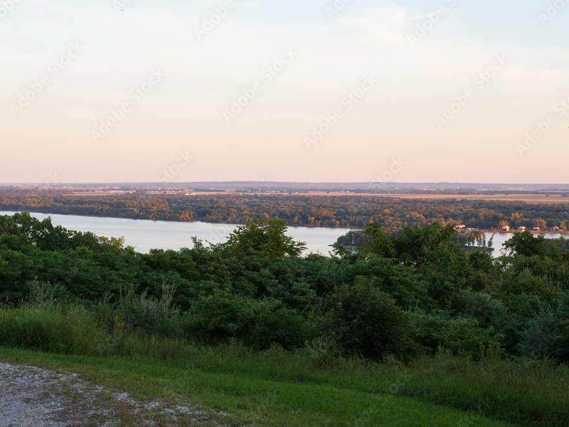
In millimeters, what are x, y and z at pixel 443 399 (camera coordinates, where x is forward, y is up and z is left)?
(6193, -2404, -2064)

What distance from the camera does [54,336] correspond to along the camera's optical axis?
8.09m

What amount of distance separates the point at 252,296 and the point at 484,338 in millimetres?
6419

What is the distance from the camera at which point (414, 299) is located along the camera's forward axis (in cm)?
1239

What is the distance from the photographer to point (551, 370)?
23.1 feet

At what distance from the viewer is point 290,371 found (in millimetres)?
7312

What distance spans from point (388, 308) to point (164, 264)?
844 cm

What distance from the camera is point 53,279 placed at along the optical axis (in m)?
11.9

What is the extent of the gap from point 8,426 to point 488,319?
10.5 meters

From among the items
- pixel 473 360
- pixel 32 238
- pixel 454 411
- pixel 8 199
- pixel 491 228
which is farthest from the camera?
pixel 8 199

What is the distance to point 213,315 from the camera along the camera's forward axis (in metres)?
9.52

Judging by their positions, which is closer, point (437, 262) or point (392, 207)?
point (437, 262)

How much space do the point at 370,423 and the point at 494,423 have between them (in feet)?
4.89

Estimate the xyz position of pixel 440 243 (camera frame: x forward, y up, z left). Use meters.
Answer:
(17.86, -1.13, -5.83)

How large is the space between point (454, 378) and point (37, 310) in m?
7.00

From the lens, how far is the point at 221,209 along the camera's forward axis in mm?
46572

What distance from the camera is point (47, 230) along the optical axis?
74.4 feet

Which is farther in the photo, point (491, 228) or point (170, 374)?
point (491, 228)

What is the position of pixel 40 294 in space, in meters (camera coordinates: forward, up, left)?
(10.67, -1.76, 5.33)

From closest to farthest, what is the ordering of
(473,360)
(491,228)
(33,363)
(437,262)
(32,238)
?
1. (33,363)
2. (473,360)
3. (437,262)
4. (32,238)
5. (491,228)

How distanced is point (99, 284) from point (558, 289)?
12.8 m

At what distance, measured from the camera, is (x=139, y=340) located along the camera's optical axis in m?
8.49

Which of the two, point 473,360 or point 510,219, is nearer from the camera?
point 473,360
